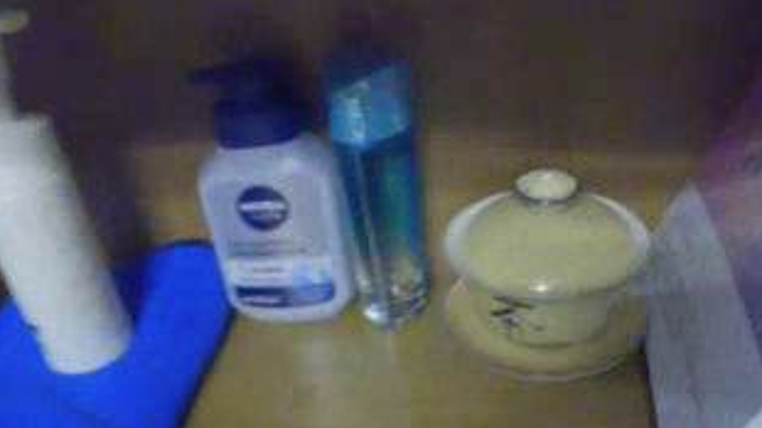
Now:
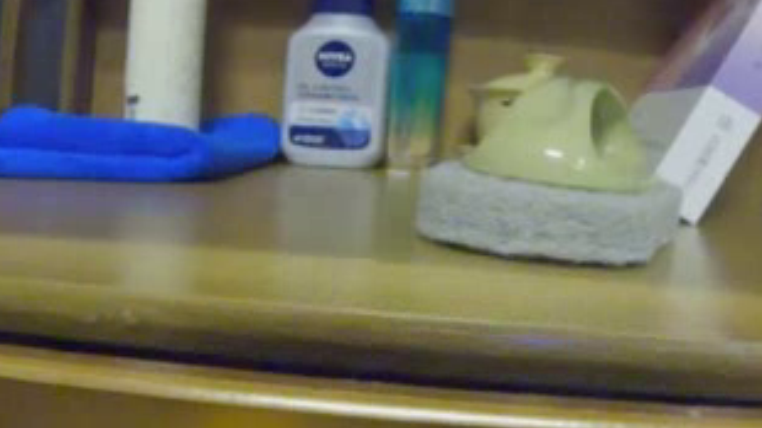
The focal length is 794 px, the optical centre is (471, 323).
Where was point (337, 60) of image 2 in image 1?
[267, 210]
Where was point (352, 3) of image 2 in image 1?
[267, 132]
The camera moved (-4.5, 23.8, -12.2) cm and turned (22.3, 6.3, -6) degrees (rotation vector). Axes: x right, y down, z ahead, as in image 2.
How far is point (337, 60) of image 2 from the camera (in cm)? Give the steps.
Same point in image 1: (267, 210)
Lens distortion: too large to triangulate
Estimated depth ≈ 43.6 cm
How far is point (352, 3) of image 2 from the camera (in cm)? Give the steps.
Same point in image 1: (267, 132)
Lens distortion: too large to triangulate
Estimated depth ≈ 43.1 cm
